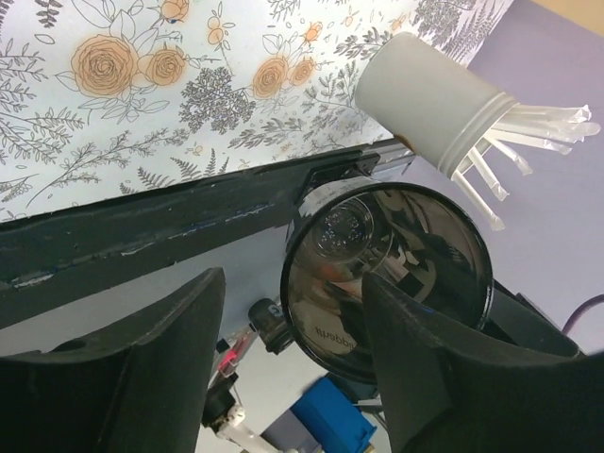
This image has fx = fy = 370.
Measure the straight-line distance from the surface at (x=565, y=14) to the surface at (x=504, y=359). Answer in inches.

Approx. 21.0in.

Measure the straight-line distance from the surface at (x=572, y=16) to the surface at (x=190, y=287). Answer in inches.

Approx. 21.2in.

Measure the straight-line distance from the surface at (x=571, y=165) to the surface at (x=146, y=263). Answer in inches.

Approx. 27.6in.

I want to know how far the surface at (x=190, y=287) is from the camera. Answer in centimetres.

Approx. 11.6cm.

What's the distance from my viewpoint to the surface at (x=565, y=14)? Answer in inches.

Approx. 16.8in.

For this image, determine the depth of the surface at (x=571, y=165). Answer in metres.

Approx. 0.636m.

